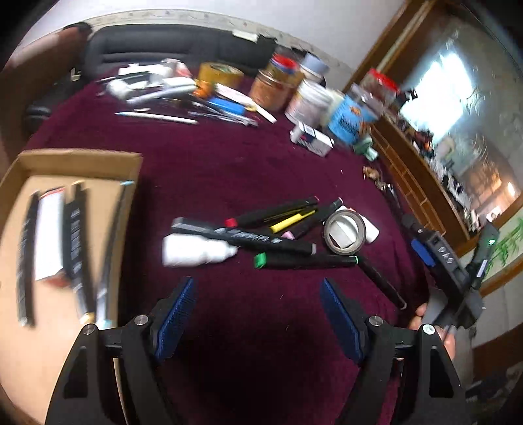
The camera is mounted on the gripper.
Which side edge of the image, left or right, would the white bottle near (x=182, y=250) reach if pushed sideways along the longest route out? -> Right.
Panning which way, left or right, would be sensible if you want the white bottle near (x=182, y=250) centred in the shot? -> Left.
